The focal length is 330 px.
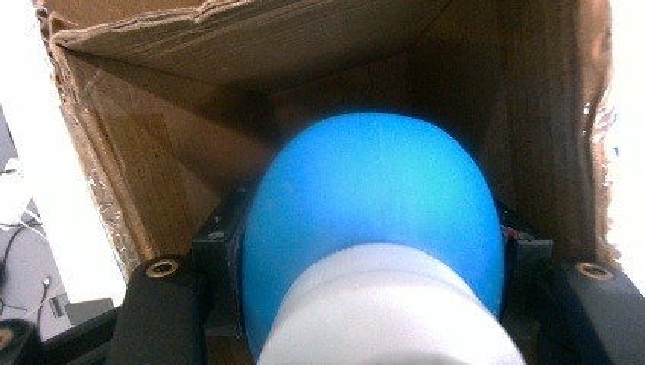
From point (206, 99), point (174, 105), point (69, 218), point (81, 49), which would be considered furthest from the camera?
point (69, 218)

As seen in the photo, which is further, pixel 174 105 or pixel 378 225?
pixel 174 105

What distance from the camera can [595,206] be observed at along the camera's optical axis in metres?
0.06

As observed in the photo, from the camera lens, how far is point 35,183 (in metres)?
0.27

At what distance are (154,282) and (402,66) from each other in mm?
185

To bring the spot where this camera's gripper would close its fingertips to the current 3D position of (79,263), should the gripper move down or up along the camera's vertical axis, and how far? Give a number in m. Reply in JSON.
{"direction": "down", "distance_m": 0.062}

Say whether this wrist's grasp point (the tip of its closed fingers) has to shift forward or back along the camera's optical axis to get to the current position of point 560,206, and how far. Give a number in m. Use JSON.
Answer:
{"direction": "back", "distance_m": 0.038}

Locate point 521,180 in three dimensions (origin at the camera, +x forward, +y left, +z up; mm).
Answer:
(77, -47, 1)

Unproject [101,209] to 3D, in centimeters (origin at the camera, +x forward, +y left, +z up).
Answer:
(7.0, 4.7, -0.5)

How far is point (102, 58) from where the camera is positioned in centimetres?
7.1

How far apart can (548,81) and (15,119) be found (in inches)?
14.00

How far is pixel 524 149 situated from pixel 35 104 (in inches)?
13.14

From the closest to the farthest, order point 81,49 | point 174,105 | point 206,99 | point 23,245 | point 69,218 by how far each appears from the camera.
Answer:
point 81,49 → point 174,105 → point 206,99 → point 69,218 → point 23,245

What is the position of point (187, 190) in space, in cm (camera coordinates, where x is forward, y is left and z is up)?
(9.9, 4.0, -0.2)

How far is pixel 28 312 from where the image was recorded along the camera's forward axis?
1080 millimetres

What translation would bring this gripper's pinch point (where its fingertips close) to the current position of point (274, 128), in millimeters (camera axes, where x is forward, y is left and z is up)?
(95, 40, 42)

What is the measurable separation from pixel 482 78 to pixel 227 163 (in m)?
0.10

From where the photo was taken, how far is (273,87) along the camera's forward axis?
0.19m

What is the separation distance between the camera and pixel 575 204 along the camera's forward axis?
0.07 meters

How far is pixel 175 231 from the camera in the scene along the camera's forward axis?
0.08 metres

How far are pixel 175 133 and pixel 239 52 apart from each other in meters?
0.03

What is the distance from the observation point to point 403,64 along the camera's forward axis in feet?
0.66

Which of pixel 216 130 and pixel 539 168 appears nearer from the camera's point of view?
pixel 539 168

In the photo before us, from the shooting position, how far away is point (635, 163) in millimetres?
206

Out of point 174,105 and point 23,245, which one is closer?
point 174,105

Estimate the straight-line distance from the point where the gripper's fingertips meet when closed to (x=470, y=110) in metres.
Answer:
0.05

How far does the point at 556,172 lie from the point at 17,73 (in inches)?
13.95
